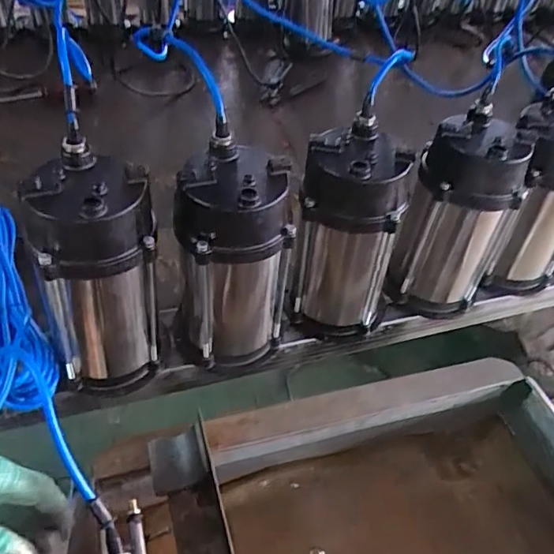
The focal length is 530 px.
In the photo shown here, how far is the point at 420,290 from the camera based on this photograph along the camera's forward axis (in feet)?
2.429

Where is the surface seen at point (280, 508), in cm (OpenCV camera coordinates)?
(0.5, 30.6, 70.1)

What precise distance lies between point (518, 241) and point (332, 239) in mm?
313

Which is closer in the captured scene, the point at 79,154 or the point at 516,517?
the point at 79,154

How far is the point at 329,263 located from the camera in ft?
2.176

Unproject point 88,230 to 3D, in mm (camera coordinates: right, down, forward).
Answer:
(-162, -40, 456)

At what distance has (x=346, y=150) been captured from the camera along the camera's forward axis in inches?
22.41

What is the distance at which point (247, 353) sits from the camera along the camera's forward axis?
2.119 ft

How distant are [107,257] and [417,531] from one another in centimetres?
52.8

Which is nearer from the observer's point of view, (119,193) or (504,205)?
(119,193)

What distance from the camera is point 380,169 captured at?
0.556 meters

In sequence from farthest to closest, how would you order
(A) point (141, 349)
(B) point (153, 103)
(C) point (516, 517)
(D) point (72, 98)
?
(B) point (153, 103), (C) point (516, 517), (A) point (141, 349), (D) point (72, 98)

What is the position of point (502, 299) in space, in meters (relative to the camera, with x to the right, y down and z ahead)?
(0.335, 0.033, 0.789)

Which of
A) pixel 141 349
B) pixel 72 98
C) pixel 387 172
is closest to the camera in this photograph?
pixel 72 98

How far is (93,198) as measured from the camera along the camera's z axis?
0.466m

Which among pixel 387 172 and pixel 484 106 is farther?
pixel 484 106

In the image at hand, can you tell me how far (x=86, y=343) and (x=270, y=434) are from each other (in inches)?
8.95

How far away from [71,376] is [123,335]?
0.084 m

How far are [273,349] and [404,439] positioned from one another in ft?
0.745

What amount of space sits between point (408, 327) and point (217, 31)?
0.906m

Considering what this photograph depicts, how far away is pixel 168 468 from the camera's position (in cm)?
55.5

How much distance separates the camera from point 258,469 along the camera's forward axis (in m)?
0.644

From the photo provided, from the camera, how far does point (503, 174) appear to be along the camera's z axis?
595mm
